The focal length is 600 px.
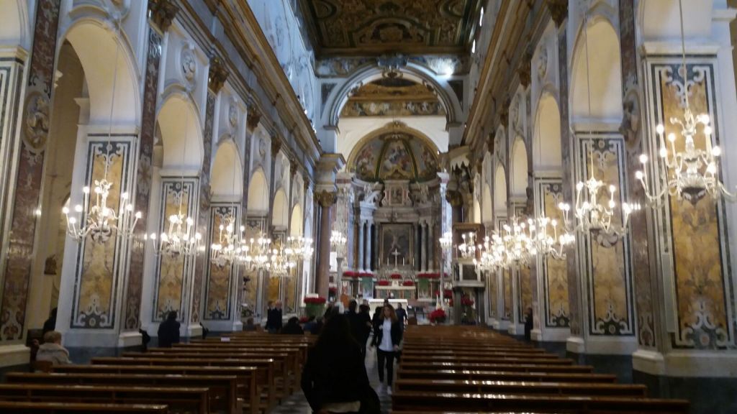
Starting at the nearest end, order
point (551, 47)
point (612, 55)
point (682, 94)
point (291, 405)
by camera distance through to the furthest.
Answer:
point (682, 94) < point (291, 405) < point (612, 55) < point (551, 47)

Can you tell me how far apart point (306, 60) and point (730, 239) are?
19884 mm

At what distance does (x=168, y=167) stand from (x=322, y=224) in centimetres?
1626

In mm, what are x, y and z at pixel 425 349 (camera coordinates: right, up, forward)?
(850, -2121, 8844)

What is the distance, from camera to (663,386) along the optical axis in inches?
227

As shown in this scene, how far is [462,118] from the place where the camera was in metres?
25.5

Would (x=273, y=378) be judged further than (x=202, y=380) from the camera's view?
Yes

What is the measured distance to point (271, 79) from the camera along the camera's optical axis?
57.1ft

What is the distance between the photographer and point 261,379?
7.40 metres

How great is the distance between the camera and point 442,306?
2866 centimetres

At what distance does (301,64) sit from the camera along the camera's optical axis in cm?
2256

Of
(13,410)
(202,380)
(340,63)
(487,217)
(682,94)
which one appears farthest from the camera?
(340,63)

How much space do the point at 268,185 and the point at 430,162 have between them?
770 inches

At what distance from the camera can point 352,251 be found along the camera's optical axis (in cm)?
3506

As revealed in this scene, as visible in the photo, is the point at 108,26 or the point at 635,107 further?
the point at 108,26

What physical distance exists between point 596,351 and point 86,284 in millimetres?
7638

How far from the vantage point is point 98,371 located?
5.70 m

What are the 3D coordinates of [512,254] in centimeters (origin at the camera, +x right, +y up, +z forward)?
(325, -106, 1341)

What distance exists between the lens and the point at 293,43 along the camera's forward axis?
821 inches

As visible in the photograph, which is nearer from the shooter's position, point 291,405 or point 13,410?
point 13,410

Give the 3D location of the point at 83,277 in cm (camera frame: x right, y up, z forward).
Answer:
(-426, -106, 892)

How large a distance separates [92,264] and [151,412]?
19.6 ft

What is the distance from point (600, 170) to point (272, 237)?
11.8 metres
